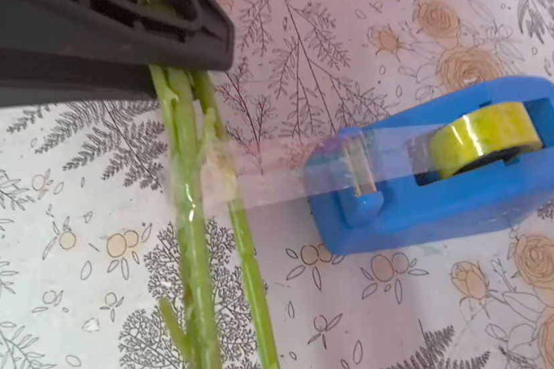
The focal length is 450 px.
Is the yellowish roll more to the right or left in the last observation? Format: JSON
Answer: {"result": "right"}
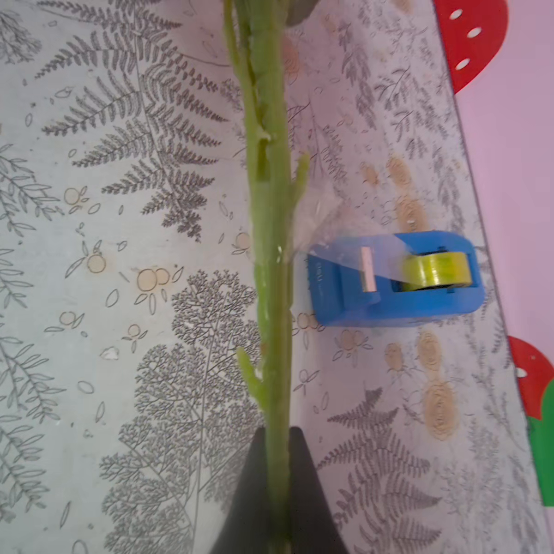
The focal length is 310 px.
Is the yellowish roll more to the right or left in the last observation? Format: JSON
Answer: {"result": "right"}
